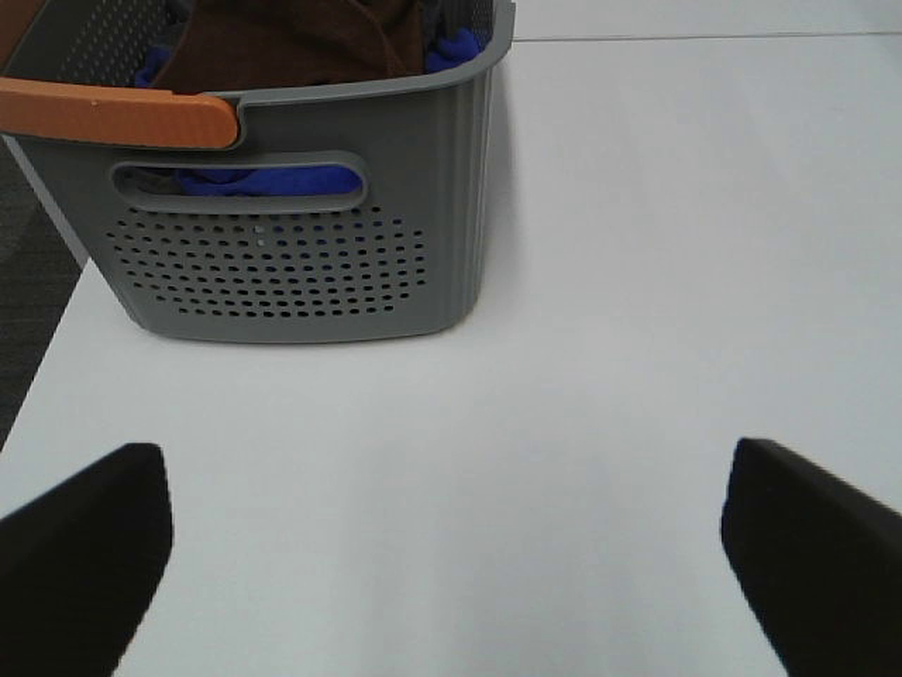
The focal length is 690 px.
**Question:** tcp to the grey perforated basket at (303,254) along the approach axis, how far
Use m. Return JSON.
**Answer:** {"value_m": 0.261}

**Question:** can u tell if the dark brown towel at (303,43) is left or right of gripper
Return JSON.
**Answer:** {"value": "left"}

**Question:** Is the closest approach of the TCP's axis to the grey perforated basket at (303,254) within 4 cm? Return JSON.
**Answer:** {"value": false}

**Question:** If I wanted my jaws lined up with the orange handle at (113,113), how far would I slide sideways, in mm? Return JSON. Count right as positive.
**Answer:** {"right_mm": -140}

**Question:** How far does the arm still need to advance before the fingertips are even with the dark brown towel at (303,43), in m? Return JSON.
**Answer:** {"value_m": 0.409}

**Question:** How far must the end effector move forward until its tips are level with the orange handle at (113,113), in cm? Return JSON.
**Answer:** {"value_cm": 21.0}

